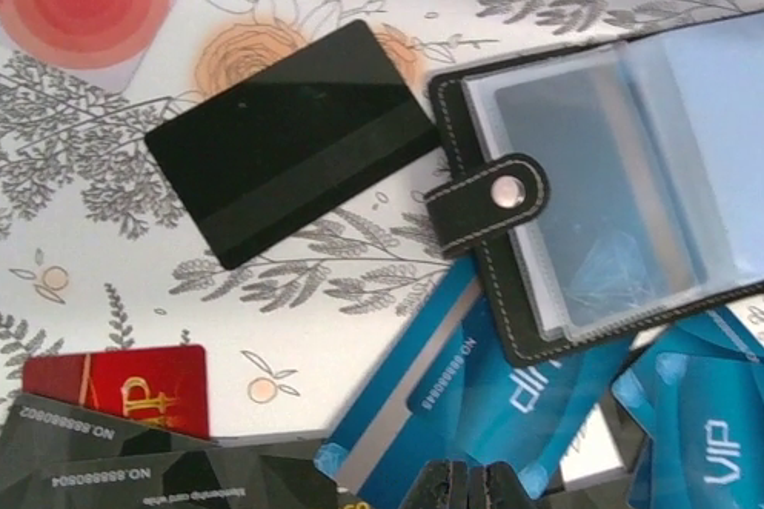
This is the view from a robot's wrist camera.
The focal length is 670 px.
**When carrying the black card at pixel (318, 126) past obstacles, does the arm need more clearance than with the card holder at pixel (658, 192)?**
No

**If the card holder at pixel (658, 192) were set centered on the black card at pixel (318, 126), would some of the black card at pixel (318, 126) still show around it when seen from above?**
No

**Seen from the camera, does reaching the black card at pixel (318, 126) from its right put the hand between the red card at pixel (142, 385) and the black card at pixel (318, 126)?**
No

